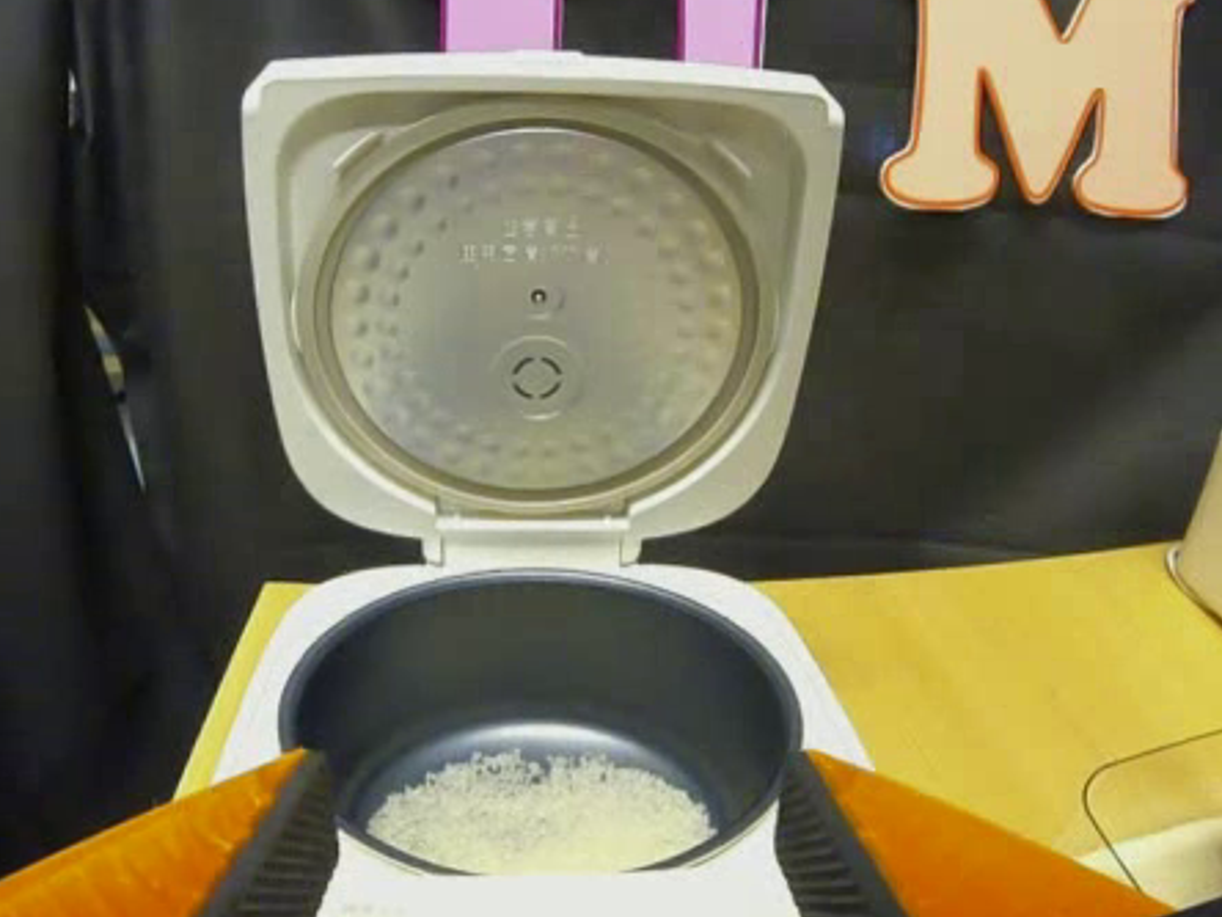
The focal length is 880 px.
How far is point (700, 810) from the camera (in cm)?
36.2
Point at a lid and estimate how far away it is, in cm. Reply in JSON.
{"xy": [535, 213], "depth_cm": 32.5}
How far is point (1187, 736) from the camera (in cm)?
43.4
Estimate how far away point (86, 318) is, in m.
0.64
